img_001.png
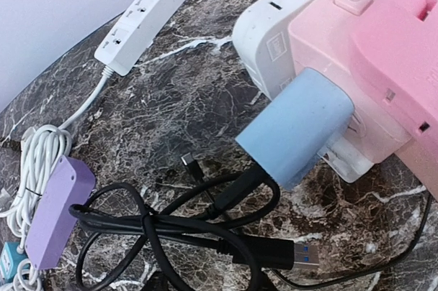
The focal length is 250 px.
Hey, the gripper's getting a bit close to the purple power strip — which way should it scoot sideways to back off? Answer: right
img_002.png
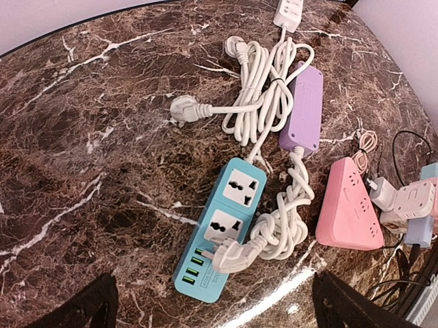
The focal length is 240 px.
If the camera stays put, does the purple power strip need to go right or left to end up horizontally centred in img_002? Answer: left
